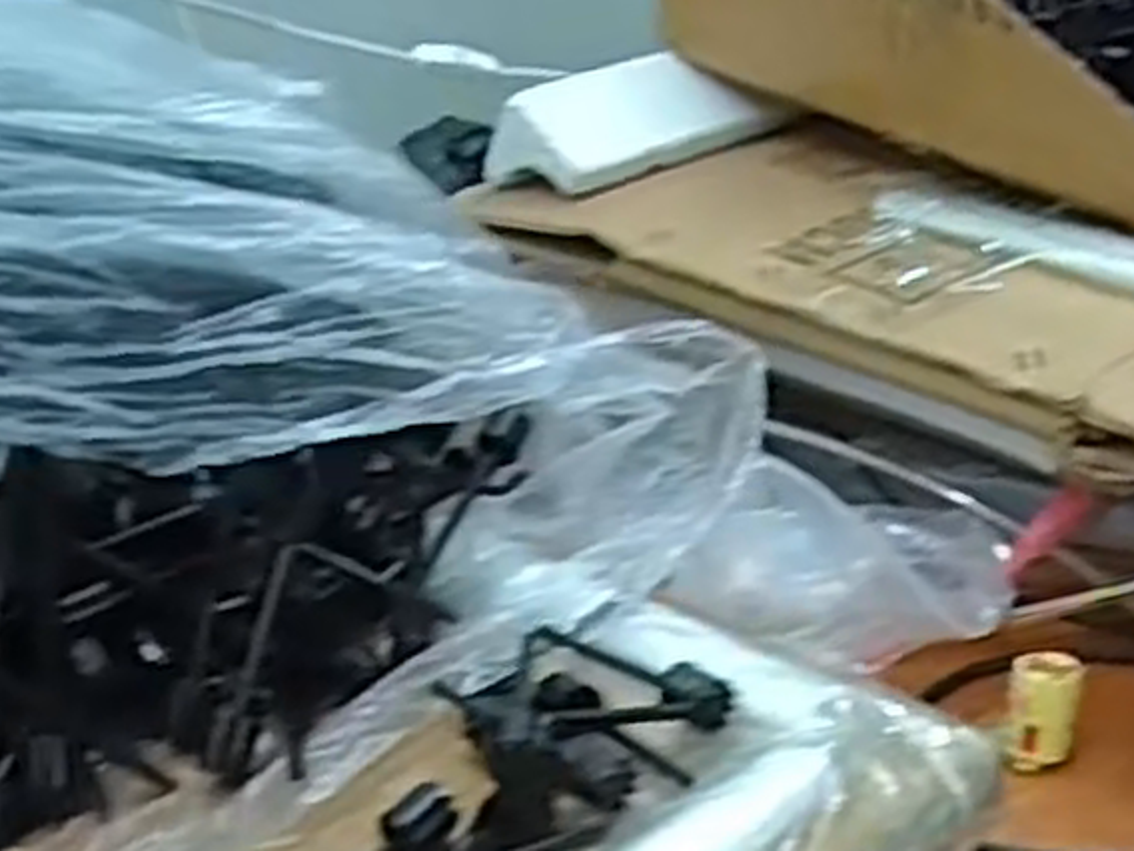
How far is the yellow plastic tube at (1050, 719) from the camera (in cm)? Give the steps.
Opposite edges: (1052, 651), (1028, 772)
True size ≈ 4.8 cm
Size in the image = sqrt((1052 - 1028)^2 + (772 - 651)^2) = 123 px
Focal length ≈ 1530 px
Depth = focal length * true size / size in the image = 1530 * 4.8 / 123 = 59.7 cm
